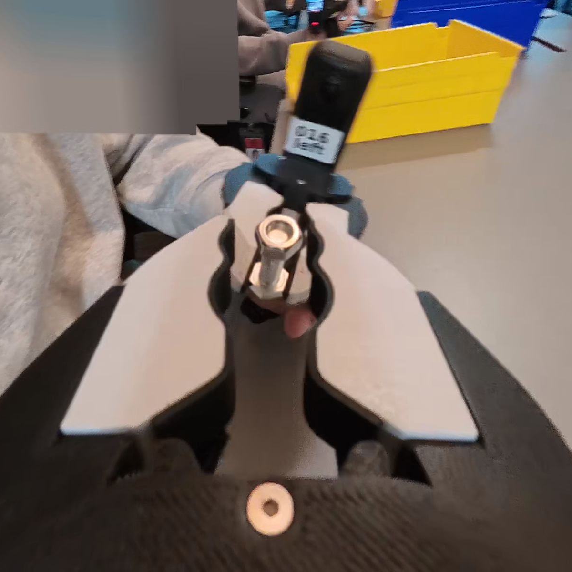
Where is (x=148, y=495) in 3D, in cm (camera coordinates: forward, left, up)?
(5.4, 1.9, -2.7)

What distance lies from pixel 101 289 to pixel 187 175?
13.1cm

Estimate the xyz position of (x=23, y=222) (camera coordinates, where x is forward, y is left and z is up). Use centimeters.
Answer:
(24.7, 17.7, 4.5)

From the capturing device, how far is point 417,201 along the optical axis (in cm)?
42.9

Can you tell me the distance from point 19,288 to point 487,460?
274 millimetres

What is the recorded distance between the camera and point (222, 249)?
0.109 metres

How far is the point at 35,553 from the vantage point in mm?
49

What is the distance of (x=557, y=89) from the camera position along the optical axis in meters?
0.614

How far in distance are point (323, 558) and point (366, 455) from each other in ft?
0.056

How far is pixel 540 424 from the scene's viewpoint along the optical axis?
2.79 inches

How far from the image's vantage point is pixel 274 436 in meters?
0.264

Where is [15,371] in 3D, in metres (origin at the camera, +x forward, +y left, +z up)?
(0.241, 0.169, -0.050)

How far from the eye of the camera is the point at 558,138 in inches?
19.64

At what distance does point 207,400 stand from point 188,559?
26 millimetres

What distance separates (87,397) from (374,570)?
5.2 centimetres

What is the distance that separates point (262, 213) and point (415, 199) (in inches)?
10.97

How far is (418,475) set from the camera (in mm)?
66

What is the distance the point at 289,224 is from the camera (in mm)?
147
